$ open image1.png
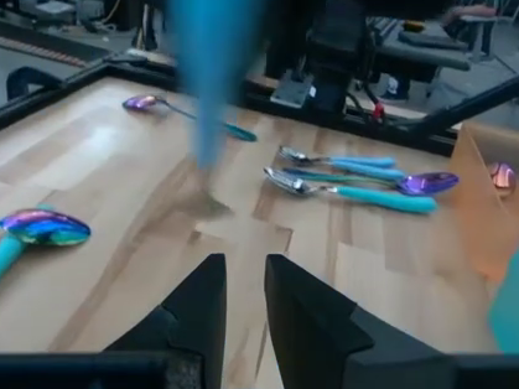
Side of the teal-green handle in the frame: left.
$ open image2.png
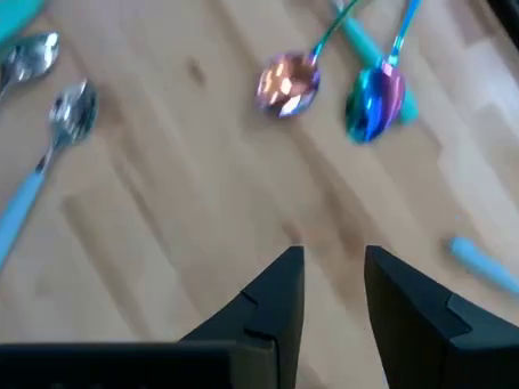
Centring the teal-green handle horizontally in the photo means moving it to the right.
